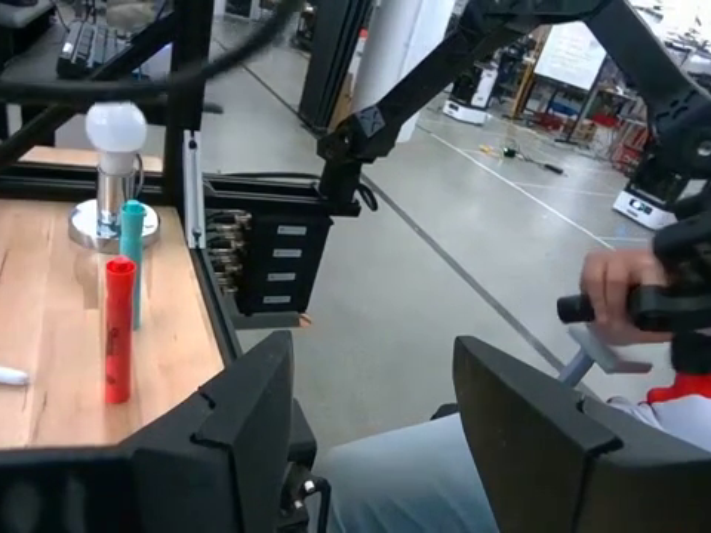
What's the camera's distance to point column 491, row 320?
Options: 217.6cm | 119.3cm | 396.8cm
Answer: 217.6cm
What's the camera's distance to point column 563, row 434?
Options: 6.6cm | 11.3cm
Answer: 6.6cm
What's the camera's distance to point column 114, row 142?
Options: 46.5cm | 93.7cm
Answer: 46.5cm
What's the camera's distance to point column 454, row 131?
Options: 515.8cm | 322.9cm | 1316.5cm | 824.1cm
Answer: 515.8cm
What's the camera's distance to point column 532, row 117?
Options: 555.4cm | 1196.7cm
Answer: 555.4cm
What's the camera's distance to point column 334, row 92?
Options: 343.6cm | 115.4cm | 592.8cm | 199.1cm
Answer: 343.6cm
